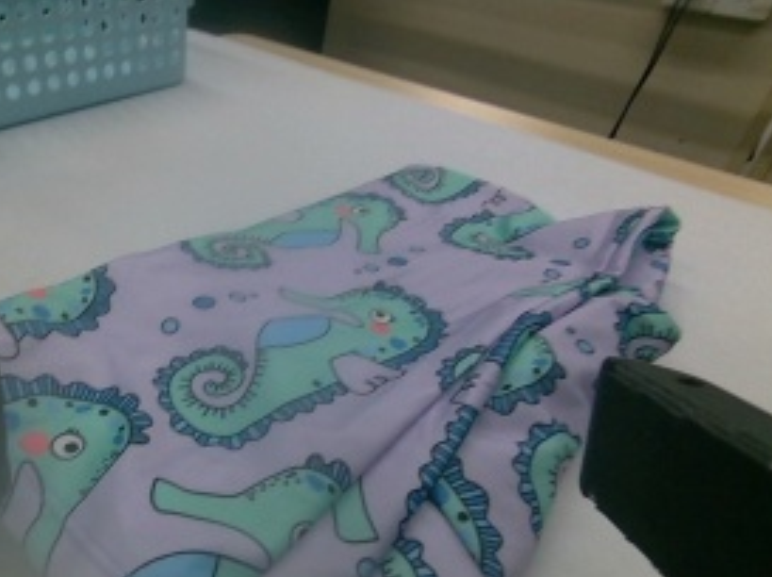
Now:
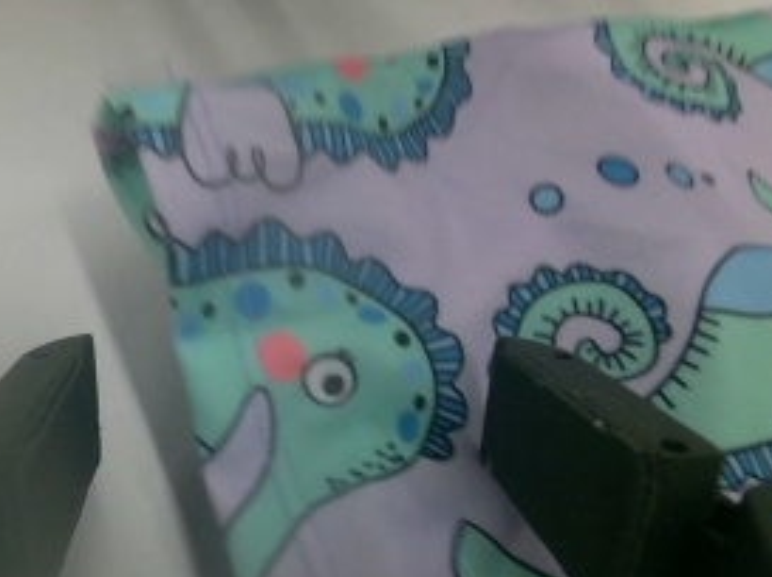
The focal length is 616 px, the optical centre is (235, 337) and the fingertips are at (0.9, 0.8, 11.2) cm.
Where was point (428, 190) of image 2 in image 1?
[100, 341]
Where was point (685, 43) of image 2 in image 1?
[234, 240]
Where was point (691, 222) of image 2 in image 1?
[248, 315]
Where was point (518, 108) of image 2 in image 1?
[144, 288]
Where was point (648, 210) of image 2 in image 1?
[224, 316]
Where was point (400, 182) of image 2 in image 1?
[82, 341]
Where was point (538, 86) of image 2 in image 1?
[154, 275]
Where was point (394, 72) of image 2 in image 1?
[64, 289]
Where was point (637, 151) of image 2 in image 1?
[213, 291]
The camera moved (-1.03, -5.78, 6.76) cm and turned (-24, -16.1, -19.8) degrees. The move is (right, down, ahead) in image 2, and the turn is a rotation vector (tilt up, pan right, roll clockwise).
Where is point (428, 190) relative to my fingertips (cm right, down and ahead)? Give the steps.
Same point in image 1: (100, 341)
Lens distortion: small
Without the rotation = (100, 341) rotated by (24, 16.1, 19.8) degrees = (325, 54)
Shift in y = 54 − 190 = -136 px
Pixels from centre = 54 − 337 = -283 px
Depth = (focal length × move down − pixels from centre × move ahead) / shift = (616 × (-5.78) − (-283) × 6.76) / (-136) = (-3560.48 − (-1913.08)) / (-136) = -1647.4 / (-136) = 12.1 cm
Right of the camera = (x − centre x) × depth / focal length = (428 − 235) × 12.1 / 616 = 3.8 cm
Down from the camera = (y − centre y) × depth / focal length = (190 − 337) × 12.1 / 616 = -2.9 cm
Offset = (right, down, depth) − fingertips = (3.8, -2.9, 12.1) − (0.9, 0.8, 11.2) = (2.9, -3.7, 0.9) cm
Would closing now pinch that exact spot? no
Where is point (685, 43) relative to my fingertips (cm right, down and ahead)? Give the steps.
Same point in image 1: (234, 240)
Lens distortion: small
Without the rotation = (234, 240) rotated by (24, 16.1, 19.8) degrees = (521, -30)
Shift in x = 521 − 685 = -164 px
Pixels from centre = 521 − 235 = 286 px
Depth = (focal length × move right − pixels from centre × move ahead) / shift = (616 × (-1.03) − 286 × 6.76) / (-164) = (-634.48 − 1933.36) / (-164) = -2567.84 / (-164) = 15.7 cm
Right of the camera = (x − centre x) × depth / focal length = (685 − 235) × 15.7 / 616 = 11.5 cm
Down from the camera = (y − centre y) × depth / focal length = (43 − 337) × 15.7 / 616 = -7.5 cm
Offset = (right, down, depth) − fingertips = (11.5, -7.5, 15.7) − (0.9, 0.8, 11.2) = (10.6, -8.3, 4.5) cm
Would closing now pinch that exact spot? no
